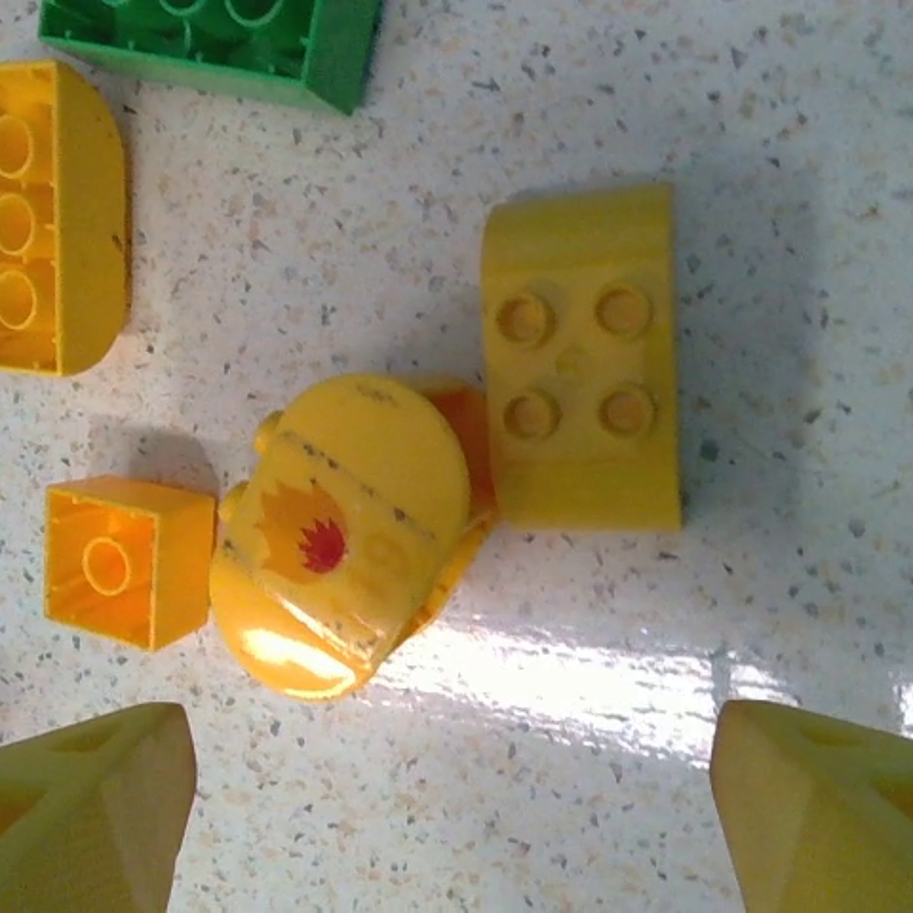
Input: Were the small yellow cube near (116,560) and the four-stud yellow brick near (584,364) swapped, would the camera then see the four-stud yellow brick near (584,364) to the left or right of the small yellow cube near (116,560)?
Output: left
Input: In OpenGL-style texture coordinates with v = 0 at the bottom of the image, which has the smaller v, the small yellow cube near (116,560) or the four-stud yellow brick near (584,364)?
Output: the small yellow cube
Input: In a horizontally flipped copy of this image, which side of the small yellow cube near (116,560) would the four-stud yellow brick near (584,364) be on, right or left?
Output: left
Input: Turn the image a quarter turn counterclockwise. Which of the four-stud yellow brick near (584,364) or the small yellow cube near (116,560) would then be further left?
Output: the four-stud yellow brick
